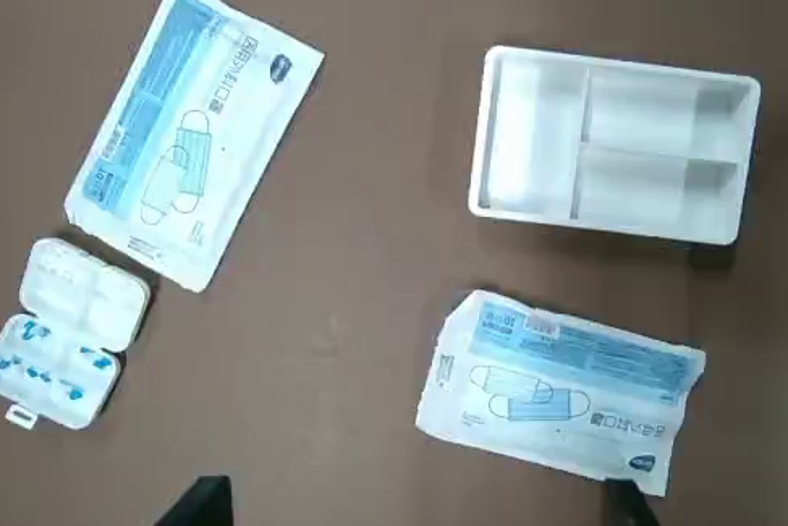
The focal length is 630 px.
<question>How wide should I open the fingers to get around the white compartment tray seen at [593, 144]?</question>
<answer>14.4cm.</answer>
<question>What would the white compartment tray seen at [593, 144] measure tip to tip?</question>
<answer>23.6cm.</answer>
<question>what is distance of the white compartment tray seen at [593, 144] to the camera</question>
<answer>55.8cm.</answer>
